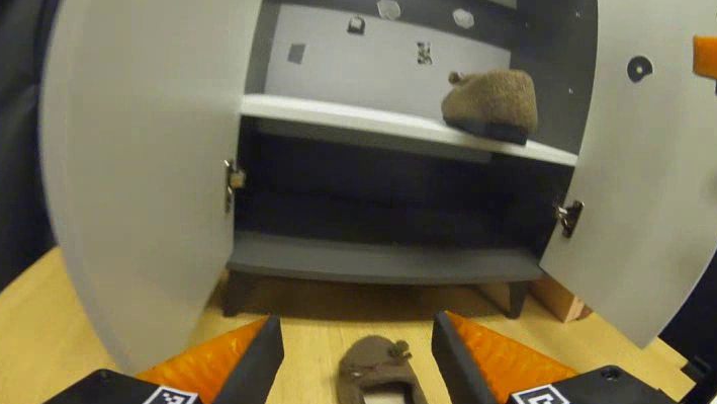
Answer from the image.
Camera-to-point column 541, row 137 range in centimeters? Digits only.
48.7
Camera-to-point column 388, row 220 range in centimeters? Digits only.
52.1
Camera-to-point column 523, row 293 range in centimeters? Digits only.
45.7
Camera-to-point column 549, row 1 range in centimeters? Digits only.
41.8
